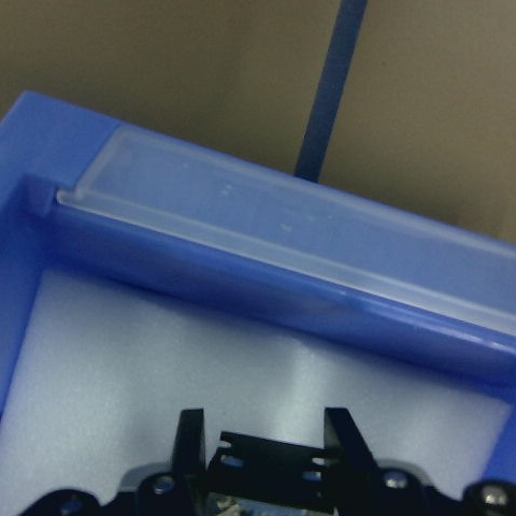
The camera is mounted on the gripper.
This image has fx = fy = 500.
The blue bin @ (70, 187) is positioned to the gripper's left.
